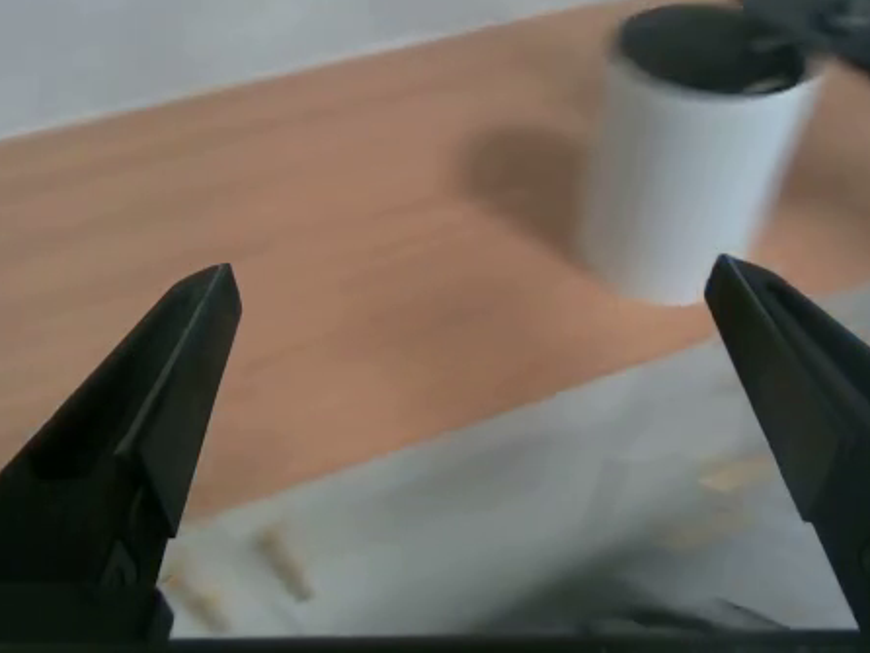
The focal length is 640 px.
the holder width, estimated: 0.13 metres
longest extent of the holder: 0.23 metres
